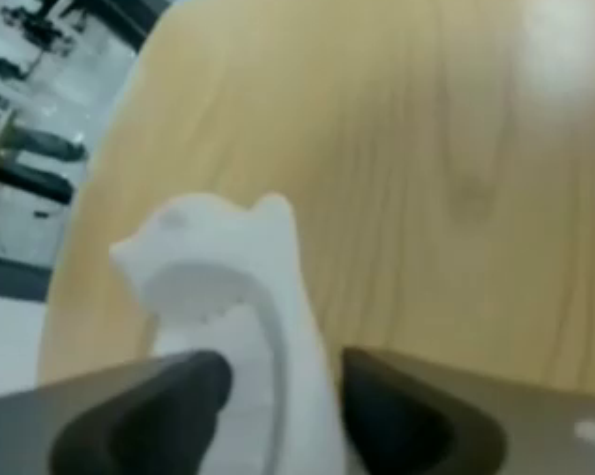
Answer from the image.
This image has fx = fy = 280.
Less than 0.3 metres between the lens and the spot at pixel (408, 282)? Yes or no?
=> Yes.
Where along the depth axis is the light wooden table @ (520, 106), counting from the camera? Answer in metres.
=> 0.108 metres.
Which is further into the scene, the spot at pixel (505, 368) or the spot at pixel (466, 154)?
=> The spot at pixel (466, 154).
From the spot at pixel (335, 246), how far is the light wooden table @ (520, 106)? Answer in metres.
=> 0.114 metres.
